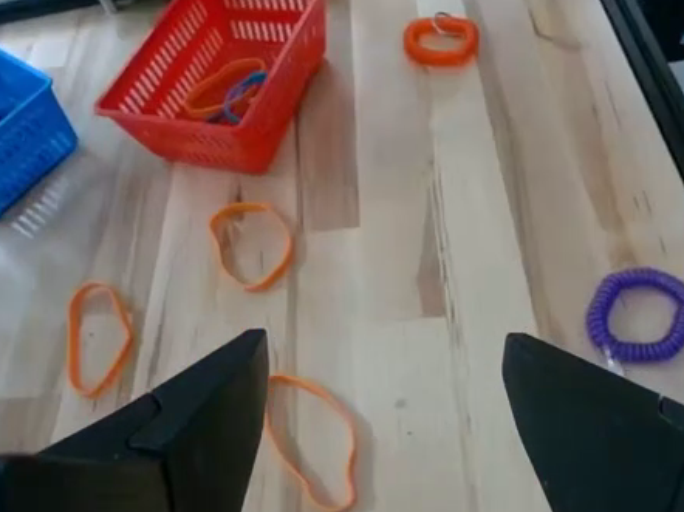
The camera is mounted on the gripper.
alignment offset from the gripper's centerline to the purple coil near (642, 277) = 140 millimetres right; 31 millimetres down
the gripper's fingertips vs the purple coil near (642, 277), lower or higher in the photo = lower
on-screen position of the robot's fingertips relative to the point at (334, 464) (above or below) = above
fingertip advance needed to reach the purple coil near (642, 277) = 136 millimetres
